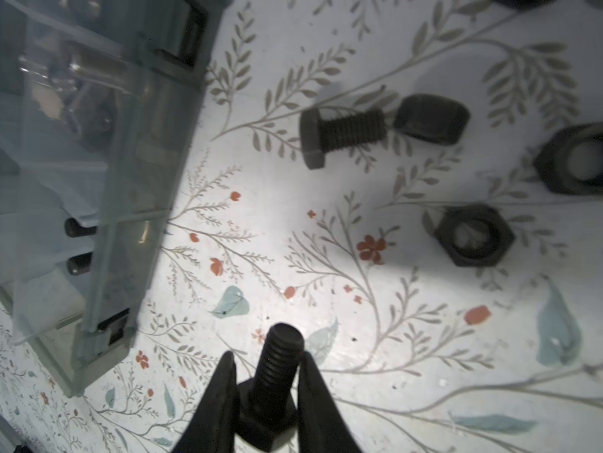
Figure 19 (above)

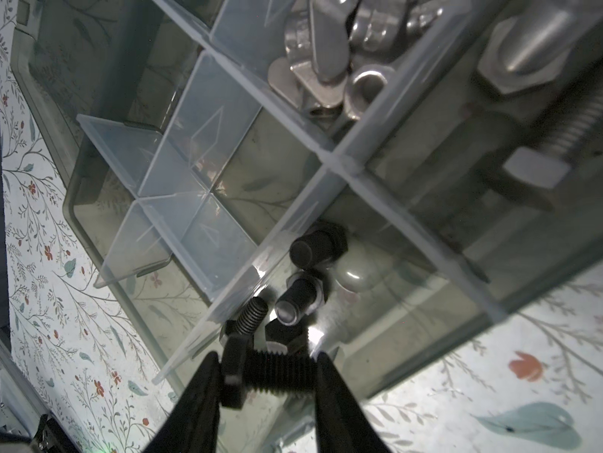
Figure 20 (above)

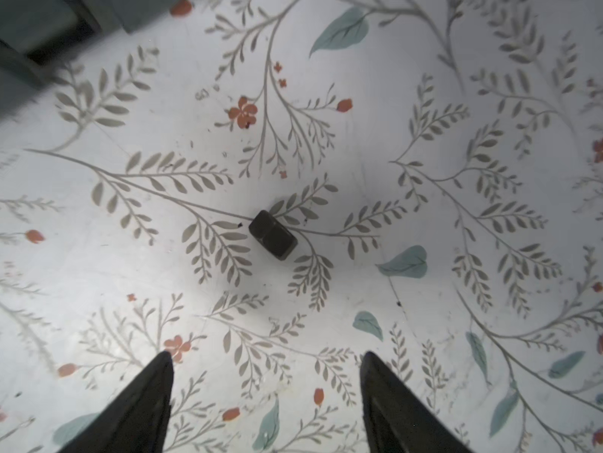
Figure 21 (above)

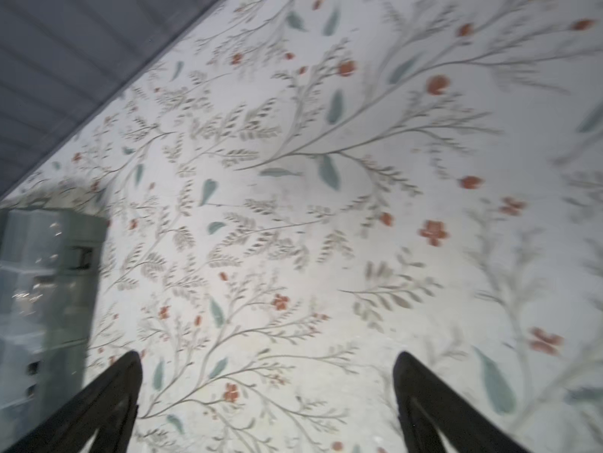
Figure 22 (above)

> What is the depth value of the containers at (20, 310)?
10.4 inches
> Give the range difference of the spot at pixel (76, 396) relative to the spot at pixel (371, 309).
-5.4 inches
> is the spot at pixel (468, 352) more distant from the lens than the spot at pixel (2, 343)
no
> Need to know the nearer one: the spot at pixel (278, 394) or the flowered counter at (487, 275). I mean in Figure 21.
the spot at pixel (278, 394)
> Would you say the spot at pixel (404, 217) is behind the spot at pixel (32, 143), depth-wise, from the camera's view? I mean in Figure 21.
yes
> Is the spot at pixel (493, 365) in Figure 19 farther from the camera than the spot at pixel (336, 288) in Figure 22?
no
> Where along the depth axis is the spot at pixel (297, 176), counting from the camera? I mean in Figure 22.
9.2 inches
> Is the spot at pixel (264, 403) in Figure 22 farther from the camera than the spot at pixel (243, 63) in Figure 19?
yes
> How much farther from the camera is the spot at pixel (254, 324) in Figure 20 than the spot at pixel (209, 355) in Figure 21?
1.1 inches
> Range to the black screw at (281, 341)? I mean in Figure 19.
3.3 inches
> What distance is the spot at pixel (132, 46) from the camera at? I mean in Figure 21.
3.9 inches
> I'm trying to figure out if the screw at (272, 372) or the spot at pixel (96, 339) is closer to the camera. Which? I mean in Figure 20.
the screw at (272, 372)
